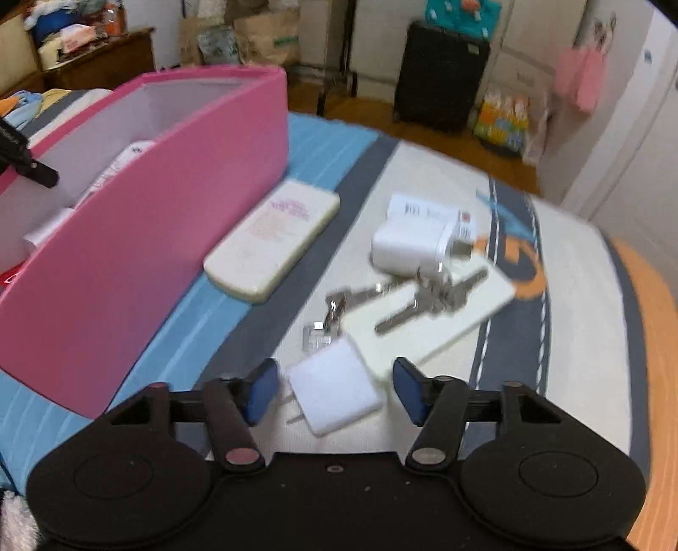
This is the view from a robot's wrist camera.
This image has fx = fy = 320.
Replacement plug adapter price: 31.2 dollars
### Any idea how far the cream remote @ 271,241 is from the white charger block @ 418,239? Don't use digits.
ten centimetres

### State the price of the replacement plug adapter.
The replacement plug adapter costs 31.2 dollars.

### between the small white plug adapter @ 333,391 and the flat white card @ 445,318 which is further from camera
the flat white card

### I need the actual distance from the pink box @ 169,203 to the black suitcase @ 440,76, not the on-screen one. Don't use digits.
one hundred thirty-nine centimetres

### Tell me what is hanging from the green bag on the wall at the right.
The bag hanging on the wall at the right is pink, not green, and I can't make out anything hanging from it.

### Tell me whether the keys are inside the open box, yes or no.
No, the keys are lying outside the box, on top of a flat white object.

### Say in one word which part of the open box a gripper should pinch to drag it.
Rim

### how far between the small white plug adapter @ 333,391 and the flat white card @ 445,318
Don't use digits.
nine centimetres

